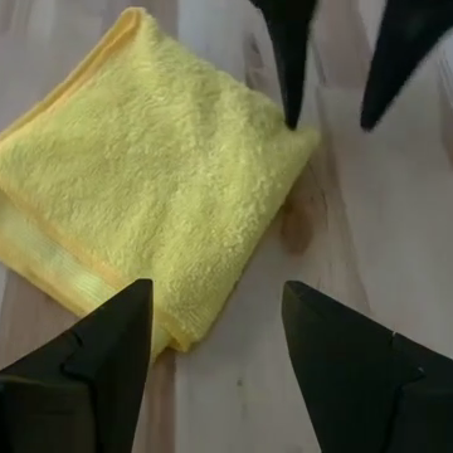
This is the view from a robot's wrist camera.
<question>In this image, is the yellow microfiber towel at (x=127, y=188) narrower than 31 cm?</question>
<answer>yes</answer>
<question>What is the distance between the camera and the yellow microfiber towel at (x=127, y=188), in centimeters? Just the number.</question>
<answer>21.9</answer>
